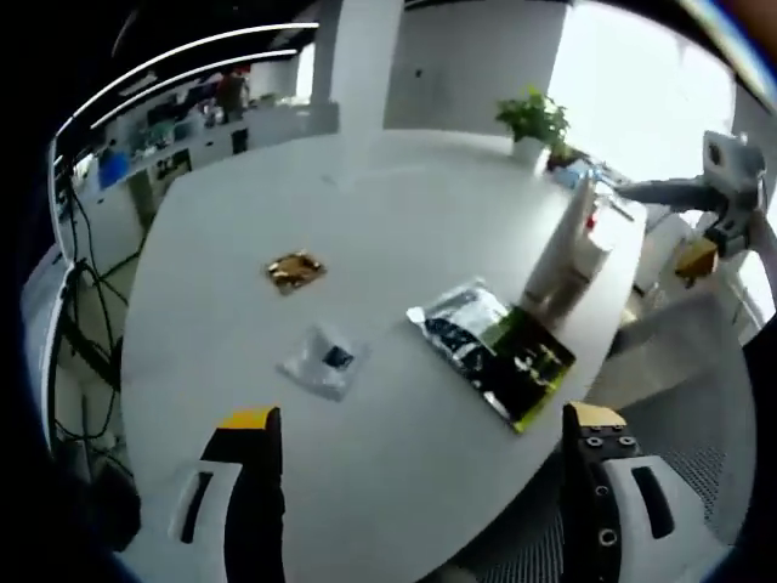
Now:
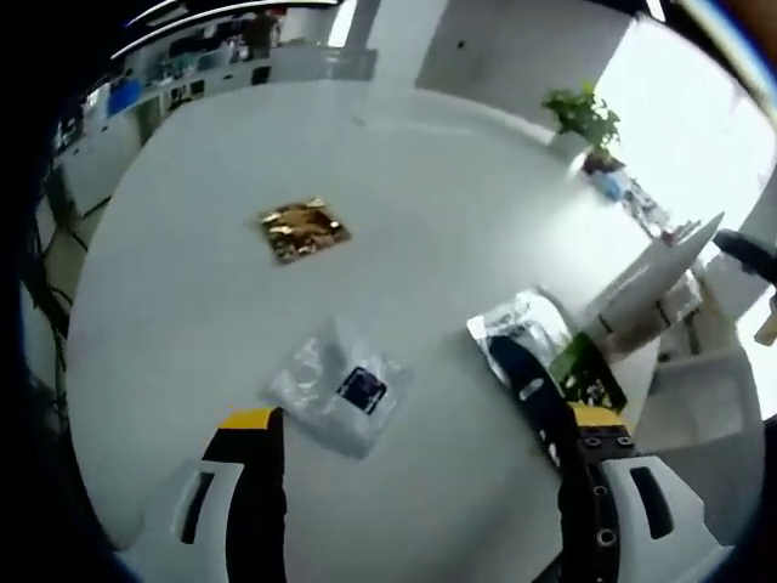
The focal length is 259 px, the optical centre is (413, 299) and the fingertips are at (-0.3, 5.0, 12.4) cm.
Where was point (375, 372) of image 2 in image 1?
[346, 348]
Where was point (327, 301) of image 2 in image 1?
[315, 313]
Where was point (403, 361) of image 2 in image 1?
[365, 340]
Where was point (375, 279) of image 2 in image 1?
[346, 295]
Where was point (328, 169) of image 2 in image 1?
[308, 225]
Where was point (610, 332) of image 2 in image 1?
[537, 301]
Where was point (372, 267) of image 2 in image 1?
[343, 288]
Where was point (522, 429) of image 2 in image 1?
[458, 380]
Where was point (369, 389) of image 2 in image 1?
[342, 358]
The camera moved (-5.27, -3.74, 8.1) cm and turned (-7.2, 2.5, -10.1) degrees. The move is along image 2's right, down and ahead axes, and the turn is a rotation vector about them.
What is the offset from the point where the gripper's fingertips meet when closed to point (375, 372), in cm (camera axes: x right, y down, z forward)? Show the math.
Same point in image 1: (346, 348)
Lens distortion: small
With the camera's turn undone = (346, 348) rotated by (7.2, -2.5, 10.1) degrees = (330, 302)
Disparity in y = 302 - 372 = -70 px
Pixels from centre = 302 - 299 = 3 px
Depth = (focal length * move down - pixels from centre * move ahead) / disparity = (259 * (-3.74) - 3 * 8.1) / (-70) = (-968.66 - 24.3) / (-70) = -992.96 / (-70) = 14.2 cm
Right of the camera = (x - centre x) * depth / focal length = (375 - 413) * 14.2 / 259 = -2.1 cm
Down from the camera = (y - centre y) * depth / focal length = (372 - 299) * 14.2 / 259 = 4.0 cm
From the fingertips = (right, down, depth) - fingertips = (-2.1, 4.0, 14.2) - (-0.3, 5.0, 12.4) = (-1.8, -1.0, 1.8) cm
If I closed now, would that point be between the fingertips? no
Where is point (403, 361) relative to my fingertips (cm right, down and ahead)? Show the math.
Same point in image 1: (365, 340)
Lens distortion: small
With the camera's turn undone = (365, 340) rotated by (7.2, -2.5, 10.1) degrees = (350, 298)
Disparity in y = 298 - 361 = -63 px
Pixels from centre = 298 - 299 = -1 px
Depth = (focal length * move down - pixels from centre * move ahead) / disparity = (259 * (-3.74) - (-1) * 8.1) / (-63) = (-968.66 - (-8.1)) / (-63) = -960.56 / (-63) = 15.2 cm
Right of the camera = (x - centre x) * depth / focal length = (403 - 413) * 15.2 / 259 = -0.6 cm
Down from the camera = (y - centre y) * depth / focal length = (361 - 299) * 15.2 / 259 = 3.6 cm
From the fingertips = (right, down, depth) - fingertips = (-0.6, 3.6, 15.2) - (-0.3, 5.0, 12.4) = (-0.3, -1.4, 2.8) cm
If I closed now, would that point be between the fingertips? no
